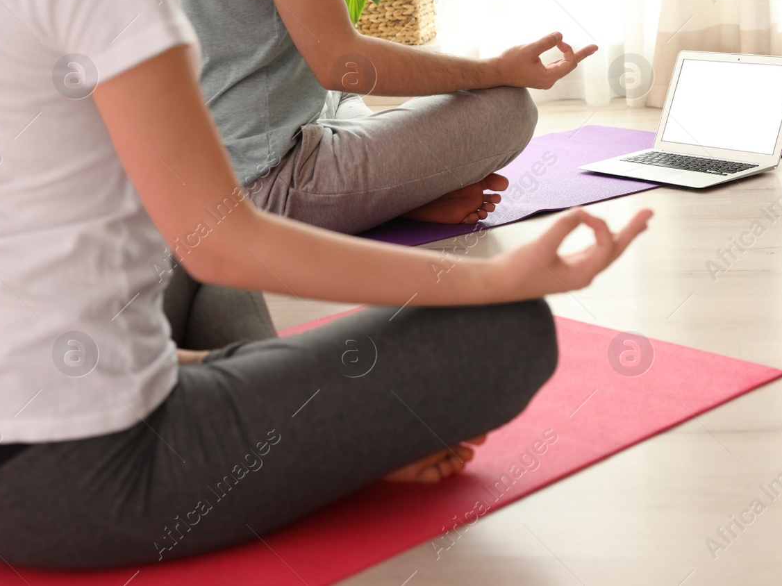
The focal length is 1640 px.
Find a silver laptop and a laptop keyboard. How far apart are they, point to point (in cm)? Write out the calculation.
Silver laptop: pixel (717, 122), depth ≈ 327.1 cm
Laptop keyboard: pixel (689, 163), depth ≈ 320.8 cm
Offset across the image ≈ 10.5 cm
Depth offset = 327.1 - 320.8 = 6.3 cm
Distance = sqrt(offset across the image^2 + depth offset^2) = sqrt(10.5^2 + 6.3^2) = 12.2 cm
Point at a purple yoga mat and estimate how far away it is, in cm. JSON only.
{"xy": [545, 182], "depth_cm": 319.3}
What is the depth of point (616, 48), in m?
4.083
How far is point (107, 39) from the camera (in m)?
1.771
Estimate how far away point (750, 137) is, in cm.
320.5
